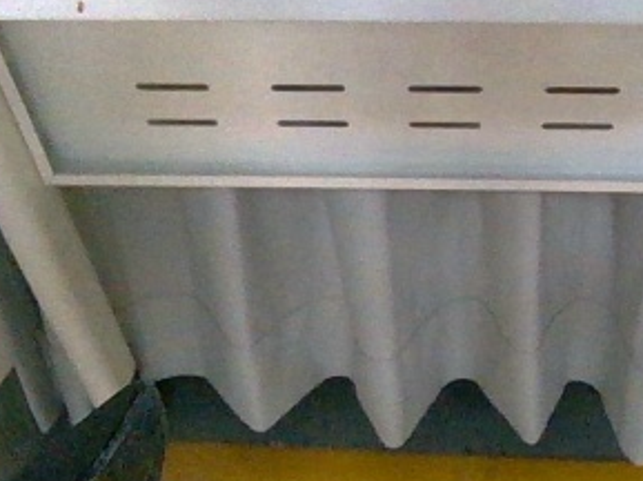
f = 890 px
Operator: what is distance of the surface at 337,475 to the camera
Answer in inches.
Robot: 31.9 in.
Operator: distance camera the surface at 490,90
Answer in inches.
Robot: 22.7 in.
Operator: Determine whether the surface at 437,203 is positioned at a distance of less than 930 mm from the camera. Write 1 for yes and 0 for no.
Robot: 1
